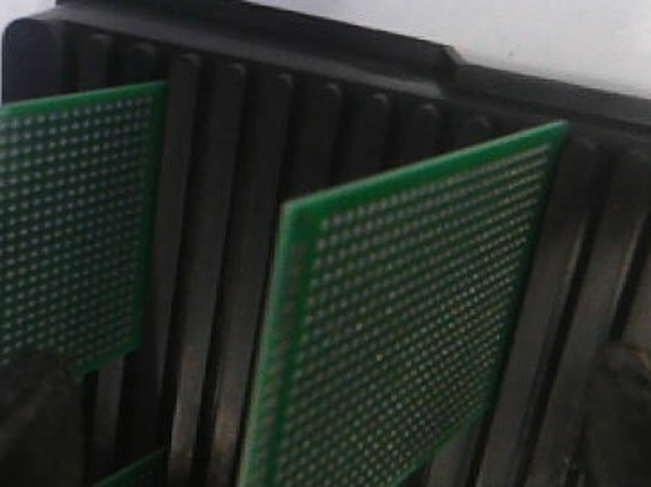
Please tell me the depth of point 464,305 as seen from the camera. About 15.0 cm from the camera.
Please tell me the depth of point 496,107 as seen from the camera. About 16.4 cm from the camera.
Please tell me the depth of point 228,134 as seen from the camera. About 17.3 cm from the camera.
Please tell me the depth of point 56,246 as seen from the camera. About 16.4 cm from the camera.
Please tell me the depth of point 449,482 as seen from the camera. About 18.3 cm from the camera.
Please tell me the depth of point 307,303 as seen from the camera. About 10.6 cm from the camera.
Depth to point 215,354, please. The camera is 19.2 cm from point 215,354.
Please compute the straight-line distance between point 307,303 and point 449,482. Close to 9.2 cm.
